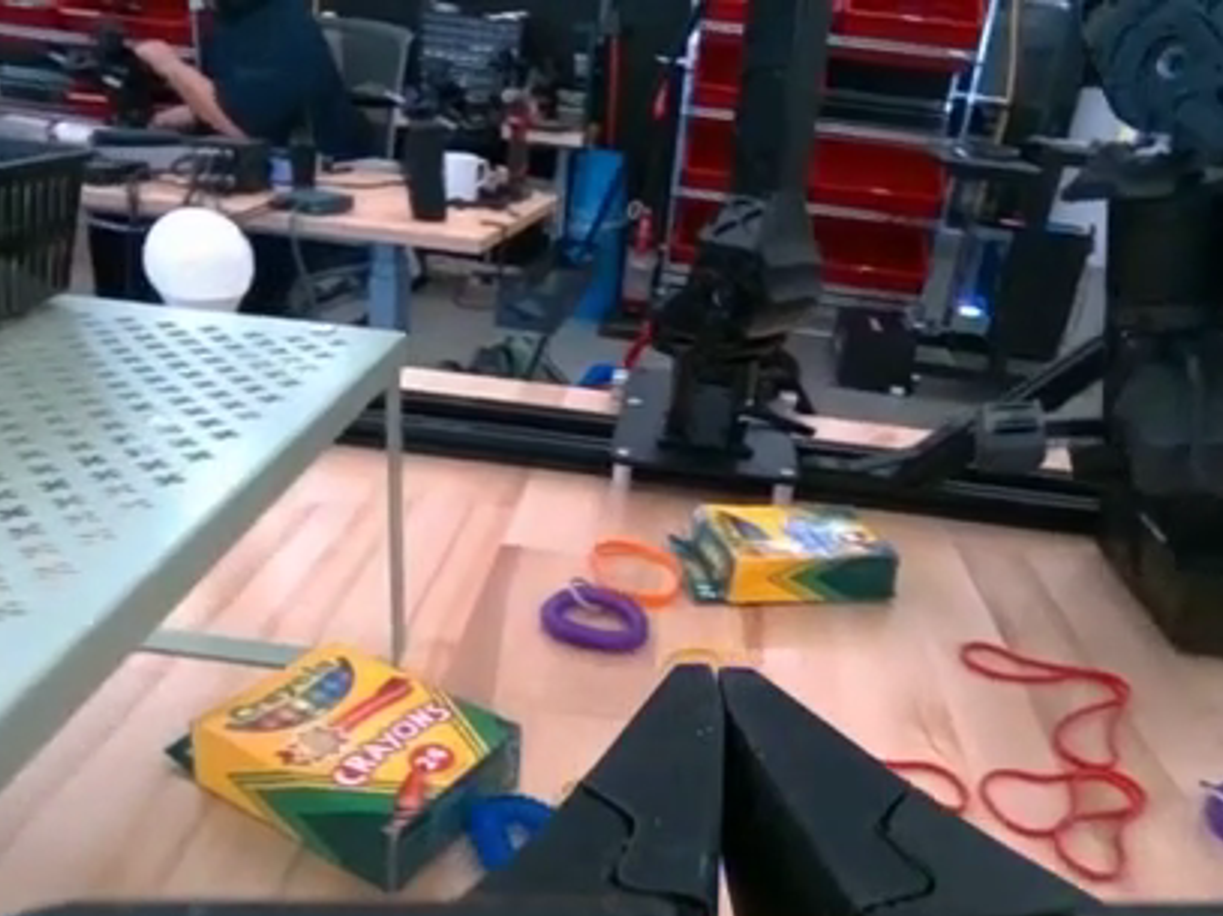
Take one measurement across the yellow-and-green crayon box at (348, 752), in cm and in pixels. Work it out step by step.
Actual size ≈ 7.4 cm
Edge pixels: (300, 839), (396, 669)
Size in the image = √((396 − 300)² + (839 − 669)²) = 195 px
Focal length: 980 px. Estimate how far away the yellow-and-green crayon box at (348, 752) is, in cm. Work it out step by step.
Depth = focal length × actual size ÷ size in the image = 980 × 7.4 ÷ 195 = 37.2 cm
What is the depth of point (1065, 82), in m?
3.53
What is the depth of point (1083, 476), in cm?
50.0
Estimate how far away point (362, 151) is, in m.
2.41
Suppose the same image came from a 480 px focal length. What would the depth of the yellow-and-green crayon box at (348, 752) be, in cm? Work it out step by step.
Depth = focal length × actual size ÷ size in the image = 480 × 7.4 ÷ 195 = 18.2 cm
